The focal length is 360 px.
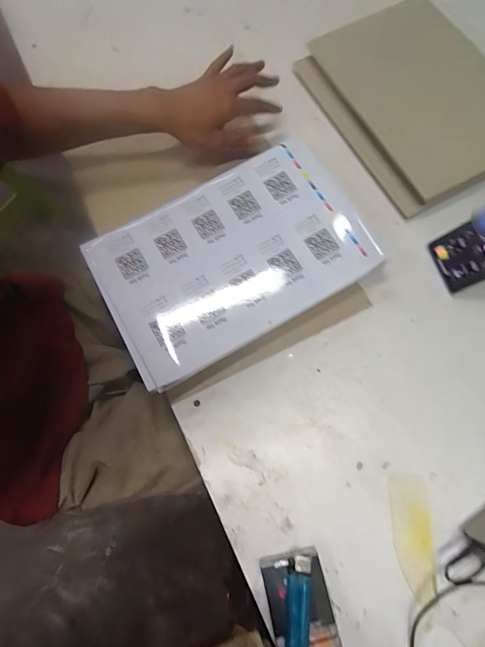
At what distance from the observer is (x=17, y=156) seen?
0.447 m

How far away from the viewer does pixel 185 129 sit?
1.484 feet

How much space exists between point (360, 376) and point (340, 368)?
0.025 m

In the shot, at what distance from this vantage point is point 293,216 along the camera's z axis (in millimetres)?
462

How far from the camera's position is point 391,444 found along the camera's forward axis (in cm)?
40.9

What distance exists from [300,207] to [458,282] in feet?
0.717

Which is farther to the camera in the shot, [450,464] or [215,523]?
[215,523]

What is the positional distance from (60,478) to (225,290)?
0.327 m

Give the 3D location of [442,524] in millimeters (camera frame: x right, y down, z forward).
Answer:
(215, 215, 388)

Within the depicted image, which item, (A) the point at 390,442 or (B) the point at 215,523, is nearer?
(A) the point at 390,442

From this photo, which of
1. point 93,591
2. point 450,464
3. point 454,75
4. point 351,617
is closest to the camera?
point 351,617

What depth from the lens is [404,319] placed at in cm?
45.4

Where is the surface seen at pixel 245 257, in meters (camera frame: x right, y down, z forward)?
(0.003, -0.083, 0.447)

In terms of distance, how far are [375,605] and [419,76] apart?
712 millimetres

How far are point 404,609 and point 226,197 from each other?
50.6 centimetres

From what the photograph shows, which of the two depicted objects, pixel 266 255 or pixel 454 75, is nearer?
pixel 266 255

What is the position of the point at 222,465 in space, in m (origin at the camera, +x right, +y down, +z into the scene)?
(-0.023, 0.163, 0.406)

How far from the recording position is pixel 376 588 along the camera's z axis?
0.373m

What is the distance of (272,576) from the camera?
36.2 centimetres

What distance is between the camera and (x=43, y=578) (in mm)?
969

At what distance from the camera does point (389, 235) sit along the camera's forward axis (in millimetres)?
482

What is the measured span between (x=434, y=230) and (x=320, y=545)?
1.328ft

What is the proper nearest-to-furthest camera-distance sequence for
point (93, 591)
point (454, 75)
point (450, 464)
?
point (450, 464) < point (454, 75) < point (93, 591)
